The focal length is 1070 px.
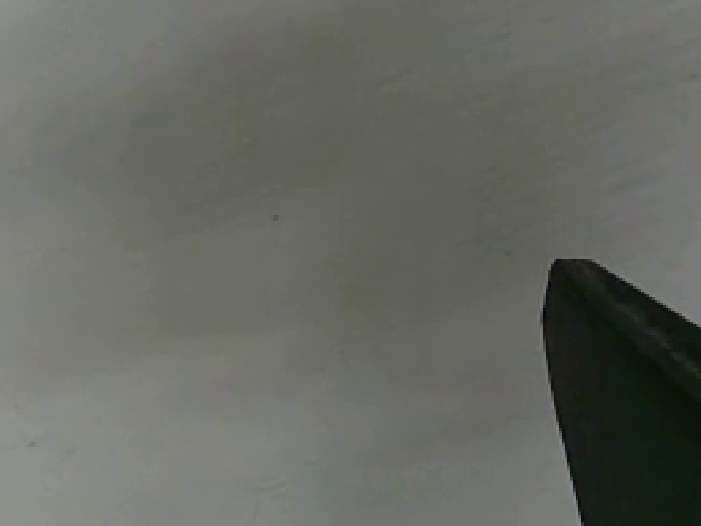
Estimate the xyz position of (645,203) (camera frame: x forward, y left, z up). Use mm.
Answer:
(215, -58, 12)

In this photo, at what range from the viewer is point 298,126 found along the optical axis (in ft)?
0.68

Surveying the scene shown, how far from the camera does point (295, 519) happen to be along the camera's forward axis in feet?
0.90

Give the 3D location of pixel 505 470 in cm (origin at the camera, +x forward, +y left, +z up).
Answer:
(26.2, -3.6, -4.8)

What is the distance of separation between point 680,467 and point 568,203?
0.386 feet

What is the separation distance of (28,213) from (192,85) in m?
0.05

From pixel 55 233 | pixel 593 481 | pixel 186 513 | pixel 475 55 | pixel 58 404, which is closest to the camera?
pixel 593 481

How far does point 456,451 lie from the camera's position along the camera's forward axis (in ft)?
0.85

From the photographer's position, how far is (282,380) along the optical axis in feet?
0.81

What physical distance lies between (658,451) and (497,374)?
5.33 inches

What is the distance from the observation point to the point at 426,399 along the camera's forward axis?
249 millimetres

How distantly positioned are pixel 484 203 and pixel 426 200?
0.01m

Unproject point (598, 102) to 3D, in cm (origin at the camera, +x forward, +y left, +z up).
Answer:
(20.1, -4.6, 3.0)

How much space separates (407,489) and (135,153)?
0.361ft

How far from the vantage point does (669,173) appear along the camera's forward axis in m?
0.21

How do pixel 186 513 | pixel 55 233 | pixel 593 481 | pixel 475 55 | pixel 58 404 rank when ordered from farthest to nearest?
pixel 186 513
pixel 58 404
pixel 55 233
pixel 475 55
pixel 593 481

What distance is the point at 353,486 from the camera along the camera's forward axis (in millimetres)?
267

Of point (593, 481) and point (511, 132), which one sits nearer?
point (593, 481)

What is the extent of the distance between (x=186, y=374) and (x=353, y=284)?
0.05 meters

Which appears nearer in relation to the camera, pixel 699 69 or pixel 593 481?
pixel 593 481

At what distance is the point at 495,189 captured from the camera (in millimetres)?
214

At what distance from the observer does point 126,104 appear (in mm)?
204
